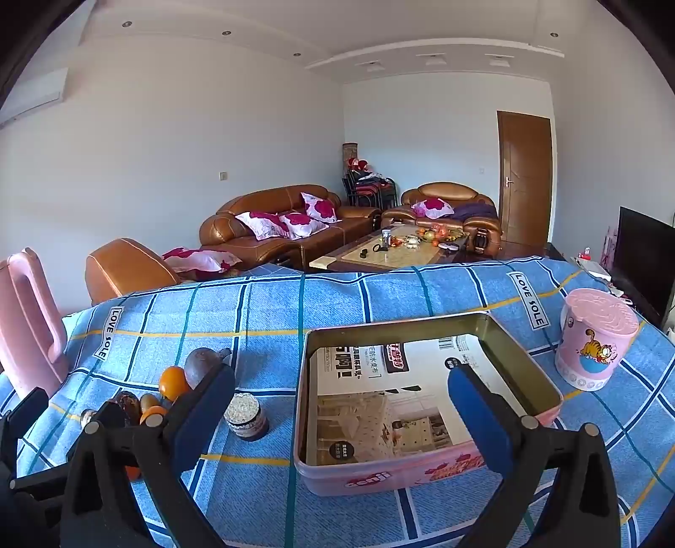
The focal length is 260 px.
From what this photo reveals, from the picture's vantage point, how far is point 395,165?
3793mm

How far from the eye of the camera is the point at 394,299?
312mm

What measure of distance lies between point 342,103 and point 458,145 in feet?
7.007

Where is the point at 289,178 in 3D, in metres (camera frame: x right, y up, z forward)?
(-0.663, 1.454, 3.093)

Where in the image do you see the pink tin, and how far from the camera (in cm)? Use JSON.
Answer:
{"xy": [422, 474], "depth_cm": 13.0}

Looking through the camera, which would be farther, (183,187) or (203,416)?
(183,187)

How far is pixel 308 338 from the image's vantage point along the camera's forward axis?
24.4 centimetres

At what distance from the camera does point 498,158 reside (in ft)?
9.826

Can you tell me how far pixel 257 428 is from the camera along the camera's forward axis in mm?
181

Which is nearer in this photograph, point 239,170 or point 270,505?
point 270,505

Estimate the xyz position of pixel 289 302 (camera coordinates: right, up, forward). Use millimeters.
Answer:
(-62, -15, 312)

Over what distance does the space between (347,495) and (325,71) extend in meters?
4.638

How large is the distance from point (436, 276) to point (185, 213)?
2.438m

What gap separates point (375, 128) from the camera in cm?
367.7

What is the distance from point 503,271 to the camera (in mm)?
324

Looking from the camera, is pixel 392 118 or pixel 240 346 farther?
pixel 392 118

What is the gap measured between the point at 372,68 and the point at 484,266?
433.1 centimetres

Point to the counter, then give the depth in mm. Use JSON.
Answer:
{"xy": [270, 304], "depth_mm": 311}

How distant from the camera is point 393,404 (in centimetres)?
21.3
